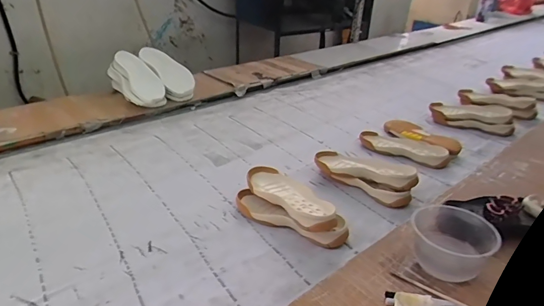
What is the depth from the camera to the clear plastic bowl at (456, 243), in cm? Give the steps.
Opposite edges: (414, 243), (502, 243)
True size across the view: about 15.2 cm
Size in the image = 502 - 414 = 88 px
Focal length: about 390 px
Depth = focal length * true size / size in the image = 390 * 15.2 / 88 = 67.4 cm
